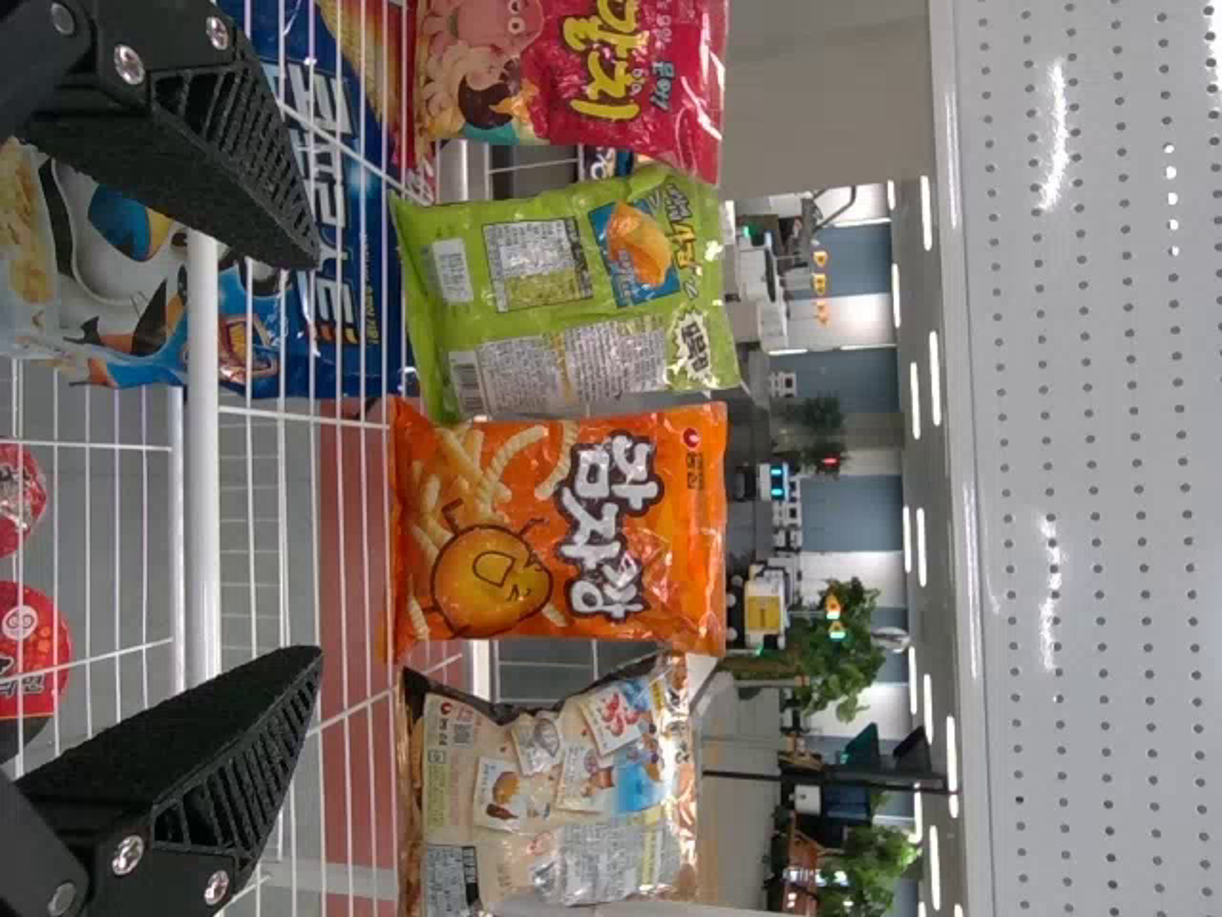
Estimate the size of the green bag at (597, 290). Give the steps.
Real size ≈ 21.8 cm
Opposite edges: (407, 315), (720, 274)
Size in the image = √((720 − 407)² + (315 − 274)²) = 316 px
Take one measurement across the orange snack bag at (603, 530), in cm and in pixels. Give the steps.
Real size ≈ 21.5 cm
Opposite edges: (392, 530), (724, 530)
Size in the image = 724 − 392 = 332 px
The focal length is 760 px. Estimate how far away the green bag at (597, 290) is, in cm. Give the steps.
Distance = focal length × real size / size in the image = 760 × 21.8 / 316 = 52.4 cm
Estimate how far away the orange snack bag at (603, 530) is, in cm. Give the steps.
Distance = focal length × real size / size in the image = 760 × 21.5 / 332 = 49.2 cm
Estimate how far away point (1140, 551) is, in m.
0.443
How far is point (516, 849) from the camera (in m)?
0.436
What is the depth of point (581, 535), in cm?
47.0
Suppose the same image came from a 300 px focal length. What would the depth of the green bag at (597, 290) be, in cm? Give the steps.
Distance = focal length × real size / size in the image = 300 × 21.8 / 316 = 20.7 cm
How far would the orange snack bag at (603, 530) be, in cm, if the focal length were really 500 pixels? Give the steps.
Distance = focal length × real size / size in the image = 500 × 21.5 / 332 = 32.4 cm
